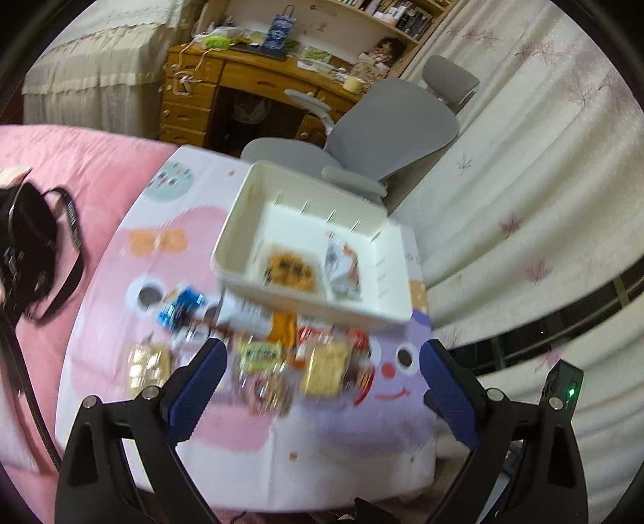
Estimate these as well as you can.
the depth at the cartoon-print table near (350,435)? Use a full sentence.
Looking through the camera, the cartoon-print table near (350,435) is about 33.2 cm away.
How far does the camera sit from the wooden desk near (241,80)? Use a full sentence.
The distance from the camera to the wooden desk near (241,80) comes out to 88.4 cm.
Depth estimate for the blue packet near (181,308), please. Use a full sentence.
The z-distance from the camera to the blue packet near (181,308) is 30.6 cm.
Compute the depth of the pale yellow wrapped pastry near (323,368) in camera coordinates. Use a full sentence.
The pale yellow wrapped pastry near (323,368) sits 31.9 cm from the camera.
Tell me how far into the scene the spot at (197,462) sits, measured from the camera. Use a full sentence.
As far as I can tell, the spot at (197,462) is 22.7 cm from the camera.
